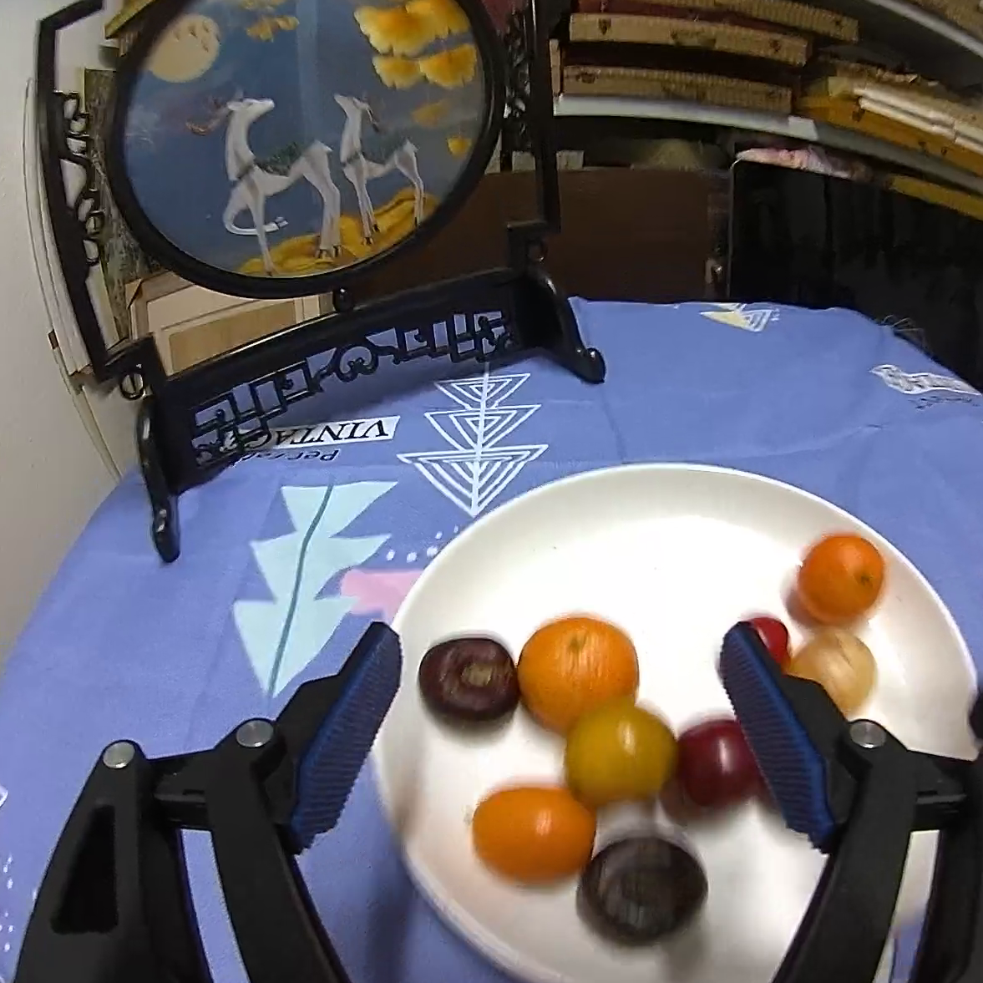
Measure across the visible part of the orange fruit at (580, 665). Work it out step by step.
Actual size ≈ 4.5 cm
Edge pixels: (522, 696), (630, 640)
Size in pixels = √((630 − 522)² + (696 − 640)²) = 122 px
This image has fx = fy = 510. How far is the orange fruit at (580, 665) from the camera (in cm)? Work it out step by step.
Distance = focal length × actual size / size in pixels = 510 × 4.5 / 122 = 18.8 cm
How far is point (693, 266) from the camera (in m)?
1.054
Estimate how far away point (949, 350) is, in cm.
104.8
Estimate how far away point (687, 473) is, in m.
0.274
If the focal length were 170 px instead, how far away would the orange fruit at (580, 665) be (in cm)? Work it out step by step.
Distance = focal length × actual size / size in pixels = 170 × 4.5 / 122 = 6.3 cm
